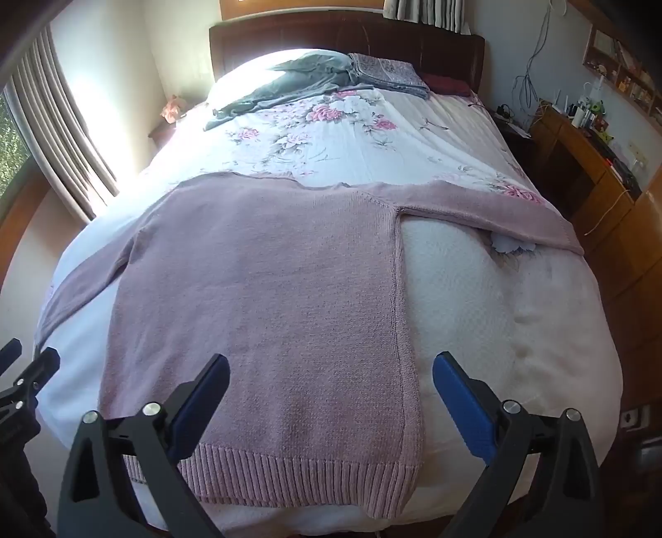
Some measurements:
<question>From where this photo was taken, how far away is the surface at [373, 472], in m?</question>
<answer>It's 0.178 meters away.</answer>
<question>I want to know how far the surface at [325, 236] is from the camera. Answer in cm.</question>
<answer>Approximately 31.2 centimeters.</answer>
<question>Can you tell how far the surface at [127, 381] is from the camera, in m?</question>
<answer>0.237 meters.</answer>
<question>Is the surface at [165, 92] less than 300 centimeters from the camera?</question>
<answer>Yep.</answer>
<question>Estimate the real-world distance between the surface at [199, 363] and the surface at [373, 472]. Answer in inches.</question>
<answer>8.5 inches</answer>
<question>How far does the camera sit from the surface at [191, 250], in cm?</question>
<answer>Looks like 32.9 centimeters.</answer>
